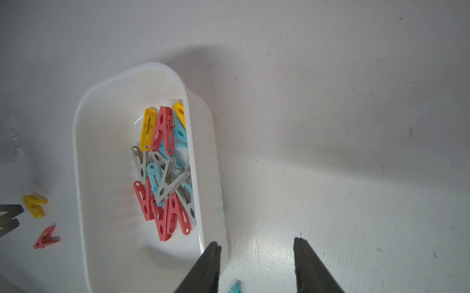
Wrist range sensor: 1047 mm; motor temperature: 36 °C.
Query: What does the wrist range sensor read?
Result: The wrist range sensor reads 1047 mm.
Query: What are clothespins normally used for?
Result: Hanging laundry to dry
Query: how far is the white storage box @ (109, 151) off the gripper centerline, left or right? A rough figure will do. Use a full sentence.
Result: The off-center distance of the white storage box @ (109, 151) from the gripper centerline is 18 cm to the left.
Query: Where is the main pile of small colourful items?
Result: The pile is inside the white bin.
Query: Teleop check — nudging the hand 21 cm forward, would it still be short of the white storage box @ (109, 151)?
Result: No
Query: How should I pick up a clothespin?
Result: Grip it gently across its sides
